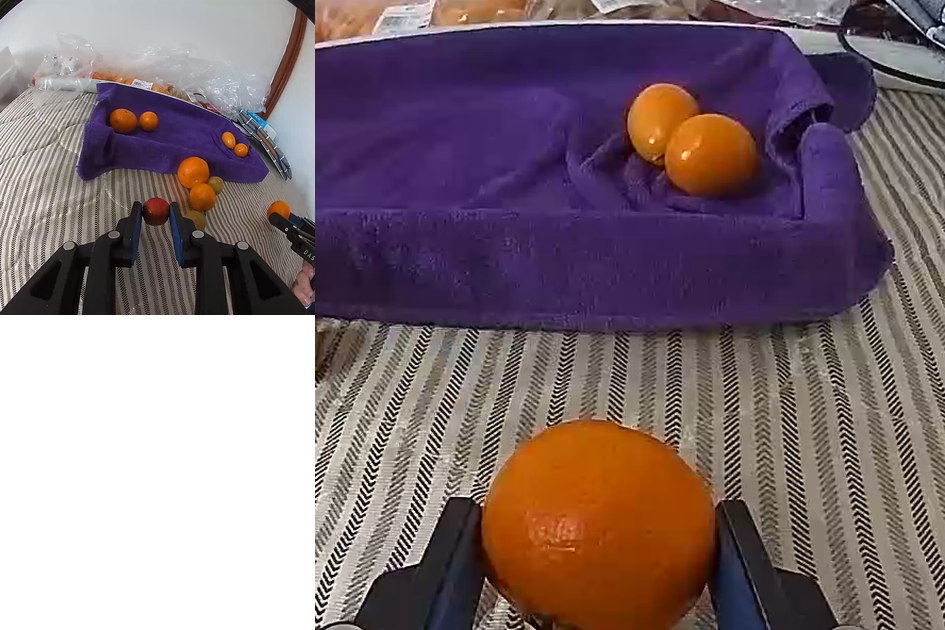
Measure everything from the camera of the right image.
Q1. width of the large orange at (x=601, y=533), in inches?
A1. 1.6in.

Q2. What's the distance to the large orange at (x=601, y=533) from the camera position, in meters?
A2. 0.100m.

